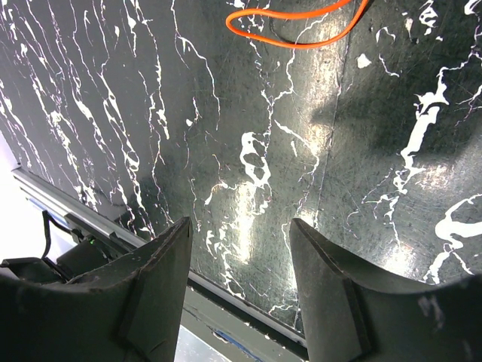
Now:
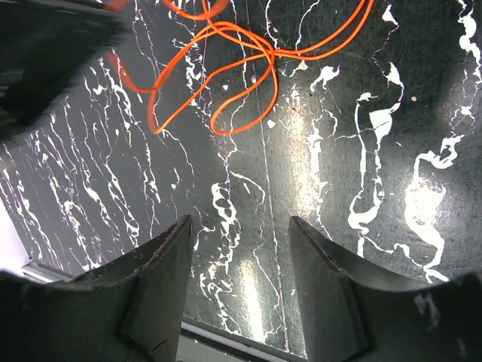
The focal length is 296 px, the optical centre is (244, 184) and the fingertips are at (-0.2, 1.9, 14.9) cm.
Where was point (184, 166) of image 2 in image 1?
[208, 99]
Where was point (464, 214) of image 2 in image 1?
out of view
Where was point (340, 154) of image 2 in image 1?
[467, 135]
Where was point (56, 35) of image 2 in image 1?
out of view
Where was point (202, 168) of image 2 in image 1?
[233, 107]
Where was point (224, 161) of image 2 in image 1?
[268, 103]
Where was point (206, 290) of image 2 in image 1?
[212, 248]
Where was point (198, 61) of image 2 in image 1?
out of view
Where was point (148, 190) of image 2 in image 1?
[155, 120]
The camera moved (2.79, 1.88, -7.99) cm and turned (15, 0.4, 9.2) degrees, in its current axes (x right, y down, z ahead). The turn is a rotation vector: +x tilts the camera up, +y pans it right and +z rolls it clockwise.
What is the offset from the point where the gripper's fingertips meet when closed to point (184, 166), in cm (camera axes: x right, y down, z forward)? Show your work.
Match in image 1: (208, 99)
Lens distortion: small
With the camera's turn undone = (208, 99) rotated by (-15, -0.4, -9.2) degrees = (201, 185)
Parallax in y = 185 - 166 = 19 px
Pixels from centre = 185 - 184 = 1 px
Depth = (focal length * move down - pixels from centre * move ahead) / parallax = (296 * 1.88 - 1 * (-7.99)) / 19 = (556.48 - (-7.99)) / 19 = 564.47 / 19 = 29.7 cm
Right of the camera = (x - centre x) * depth / focal length = (184 - 244) * 29.7 / 296 = -6.0 cm
Down from the camera = (y - centre y) * depth / focal length = (166 - 184) * 29.7 / 296 = -1.8 cm
From the fingertips = (right, down, depth) - fingertips = (-6.0, -1.8, 29.7) - (-0.2, 1.9, 14.9) = (-5.8, -3.7, 14.8) cm
If I closed now, would that point be between the fingertips? no
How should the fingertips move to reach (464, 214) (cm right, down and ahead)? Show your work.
Match in image 1: out of view, so can't triangulate
Depth by eye: about 19.1 cm
Right of the camera: about 14.4 cm
Down from the camera: about 2.0 cm
From the fingertips = (right, down, depth) - fingertips = (14.4, 2.0, 19.1) - (-0.2, 1.9, 14.9) = (14.6, 0.1, 4.2) cm
If I closed now, would that point be between the fingertips? no
